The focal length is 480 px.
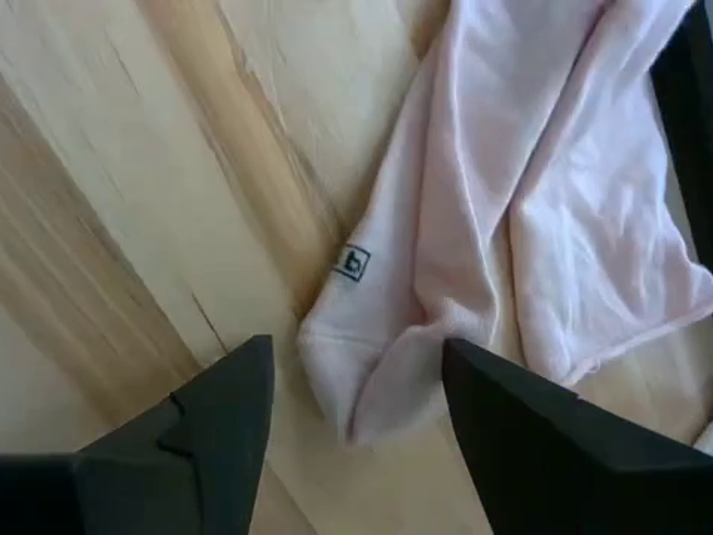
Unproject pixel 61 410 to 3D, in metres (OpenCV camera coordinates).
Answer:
(-0.056, 0.027, 0.086)

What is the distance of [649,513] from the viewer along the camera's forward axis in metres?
0.05

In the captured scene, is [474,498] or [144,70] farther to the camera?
[474,498]

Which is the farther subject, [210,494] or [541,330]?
[541,330]

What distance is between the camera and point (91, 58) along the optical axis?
8.6cm

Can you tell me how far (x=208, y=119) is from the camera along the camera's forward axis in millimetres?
100

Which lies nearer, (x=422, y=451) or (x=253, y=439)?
(x=253, y=439)

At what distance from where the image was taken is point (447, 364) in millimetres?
104

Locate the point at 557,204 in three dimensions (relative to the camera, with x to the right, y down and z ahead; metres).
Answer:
(0.060, -0.019, 0.151)

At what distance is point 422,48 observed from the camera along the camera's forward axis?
13.2 cm

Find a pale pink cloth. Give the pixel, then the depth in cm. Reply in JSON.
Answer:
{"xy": [534, 223], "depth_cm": 14.3}

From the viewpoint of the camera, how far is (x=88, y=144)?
0.285 feet

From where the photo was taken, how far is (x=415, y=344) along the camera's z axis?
0.366 ft

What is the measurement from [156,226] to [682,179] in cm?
19.1

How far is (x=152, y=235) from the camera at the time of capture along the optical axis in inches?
3.71

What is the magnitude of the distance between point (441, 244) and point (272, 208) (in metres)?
0.04

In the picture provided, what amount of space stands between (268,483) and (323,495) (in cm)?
1.7

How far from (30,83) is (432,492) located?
0.463 ft
